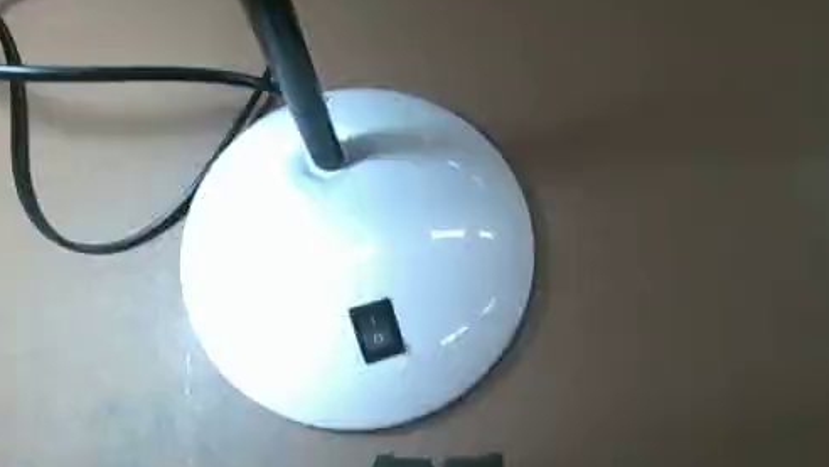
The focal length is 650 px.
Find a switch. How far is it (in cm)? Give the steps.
Pixel: (378, 332)
Edge pixels: (368, 304), (386, 358)
Span in pixels = sqrt((386 - 368)^2 + (358 - 304)^2) = 57 px
Actual span: about 2.2 cm
Distance = focal length * actual span / span in pixels = 650 * 2.2 / 57 = 25.1 cm
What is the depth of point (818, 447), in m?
0.255
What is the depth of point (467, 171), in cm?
26.5
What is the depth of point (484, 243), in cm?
25.8
